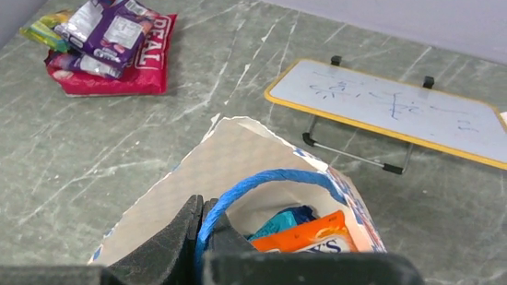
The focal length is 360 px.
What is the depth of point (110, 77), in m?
0.616
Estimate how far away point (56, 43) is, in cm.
61.3
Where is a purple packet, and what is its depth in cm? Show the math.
Position in the image: (111, 34)
Opposite edges: (79, 9), (140, 44)
Size in pixels = √((140 − 79)² + (44 − 9)²) = 70 px
Real size ≈ 10.9 cm
Distance = focal length × real size / size in pixels = 360 × 10.9 / 70 = 56.1 cm
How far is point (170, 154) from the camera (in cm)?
58.9
